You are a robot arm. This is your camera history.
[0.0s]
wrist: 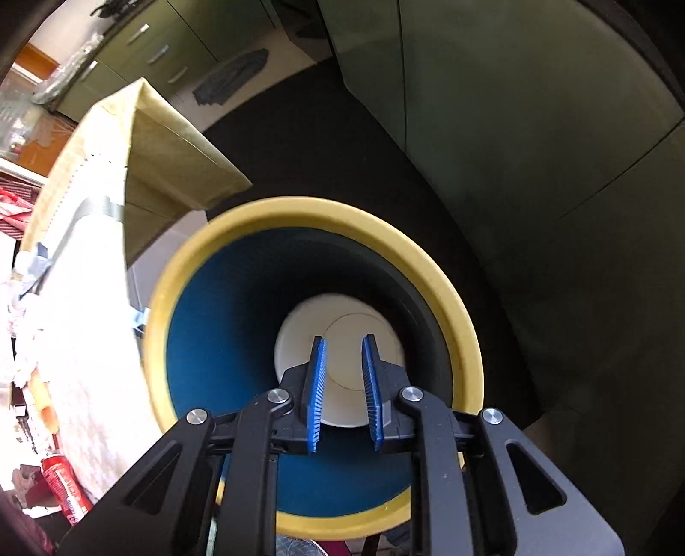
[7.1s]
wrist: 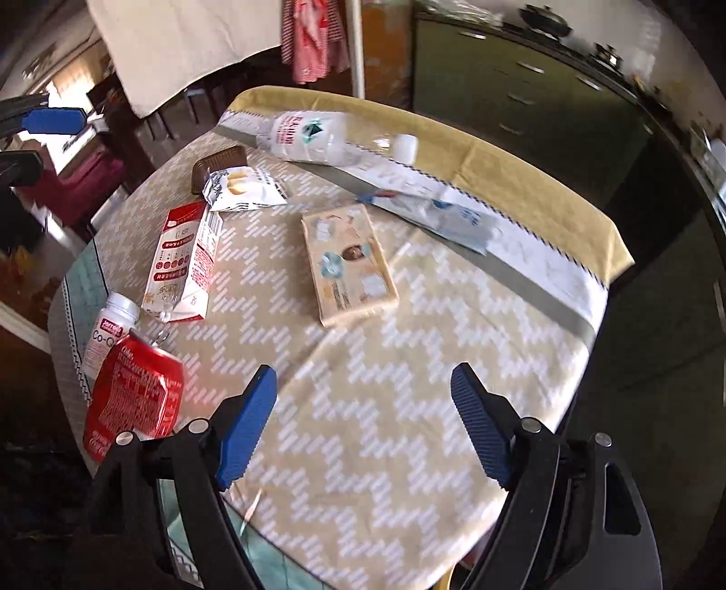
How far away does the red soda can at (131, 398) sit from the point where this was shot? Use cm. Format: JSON {"answer_cm": 13.6}
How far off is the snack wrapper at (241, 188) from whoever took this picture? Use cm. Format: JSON {"answer_cm": 23.2}
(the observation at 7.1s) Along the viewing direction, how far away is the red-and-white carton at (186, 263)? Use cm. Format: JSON {"answer_cm": 19.9}
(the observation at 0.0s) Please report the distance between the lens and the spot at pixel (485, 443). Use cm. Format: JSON {"answer_cm": 5.5}
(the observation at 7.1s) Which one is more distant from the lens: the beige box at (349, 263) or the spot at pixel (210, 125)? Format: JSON {"answer": "spot at pixel (210, 125)"}
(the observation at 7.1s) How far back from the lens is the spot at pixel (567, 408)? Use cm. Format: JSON {"answer_cm": 17.0}
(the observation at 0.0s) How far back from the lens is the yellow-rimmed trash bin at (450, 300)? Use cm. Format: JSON {"answer_cm": 11.8}
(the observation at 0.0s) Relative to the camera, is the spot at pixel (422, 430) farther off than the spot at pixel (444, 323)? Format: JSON {"answer": false}
